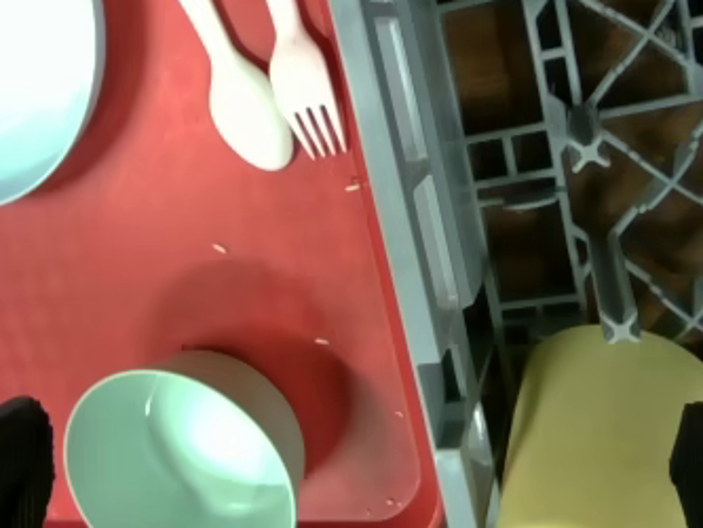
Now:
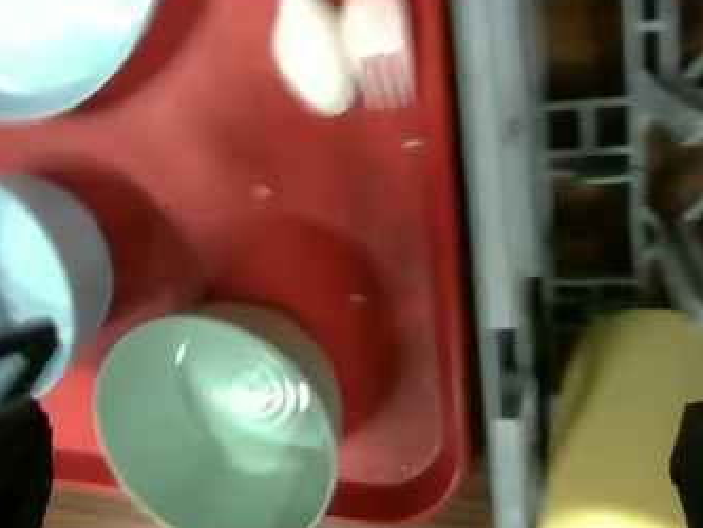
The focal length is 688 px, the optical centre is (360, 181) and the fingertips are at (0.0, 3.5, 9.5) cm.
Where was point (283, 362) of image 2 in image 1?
[236, 407]
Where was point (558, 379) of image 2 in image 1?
[513, 402]
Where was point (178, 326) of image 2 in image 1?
[140, 379]
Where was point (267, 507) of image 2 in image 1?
out of view
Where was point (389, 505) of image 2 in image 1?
out of view
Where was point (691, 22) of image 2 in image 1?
[594, 45]
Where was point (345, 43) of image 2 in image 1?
[277, 101]
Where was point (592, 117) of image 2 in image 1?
[511, 145]
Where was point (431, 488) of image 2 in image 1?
[417, 520]
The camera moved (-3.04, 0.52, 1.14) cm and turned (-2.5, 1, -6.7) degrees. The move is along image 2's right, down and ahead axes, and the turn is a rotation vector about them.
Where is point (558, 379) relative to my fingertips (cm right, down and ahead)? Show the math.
In image 1: (513, 402)
Lens distortion: small
Corrected for the turn = (513, 402) rotated by (2.5, -1, 6.7) degrees = (474, 384)
Disparity in x = 474 - 558 = -84 px
Pixels from centre = 474 - 360 = 114 px
Depth = (focal length * move right - pixels from centre * move ahead) / disparity = (688 * (-3.04) - 114 * 1.14) / (-84) = (-2091.52 - 129.96) / (-84) = -2221.48 / (-84) = 26.4 cm
Right of the camera = (x - centre x) * depth / focal length = (558 - 360) * 26.4 / 688 = 7.6 cm
Down from the camera = (y - centre y) * depth / focal length = (379 - 181) * 26.4 / 688 = 7.6 cm
From the fingertips = (right, down, depth) - fingertips = (7.6, 7.6, 26.4) - (0.0, 3.5, 9.5) = (7.6, 4.1, 16.9) cm
Would the fingertips close on that exact spot? no
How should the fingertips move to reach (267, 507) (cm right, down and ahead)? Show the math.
In image 1: out of view, so can't triangulate
Depth by eye: about 31.9 cm
Right of the camera: about -4.4 cm
Down from the camera: about 15.3 cm
From the fingertips = (right, down, depth) - fingertips = (-4.4, 15.3, 31.9) - (0.0, 3.5, 9.5) = (-4.4, 11.8, 22.4) cm
Would the fingertips close on that exact spot? no
